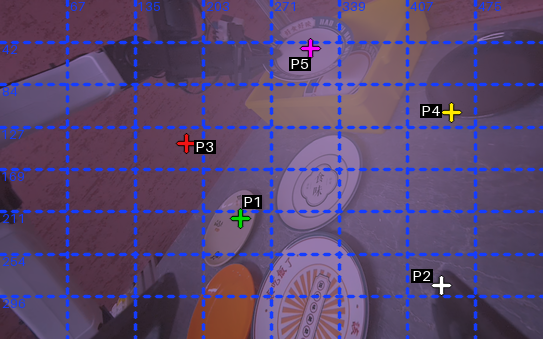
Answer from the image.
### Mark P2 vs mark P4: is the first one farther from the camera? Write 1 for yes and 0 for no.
0

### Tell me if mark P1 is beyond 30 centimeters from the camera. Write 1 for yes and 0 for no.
1

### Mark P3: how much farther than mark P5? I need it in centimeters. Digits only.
24.5

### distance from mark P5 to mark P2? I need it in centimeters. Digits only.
49.9

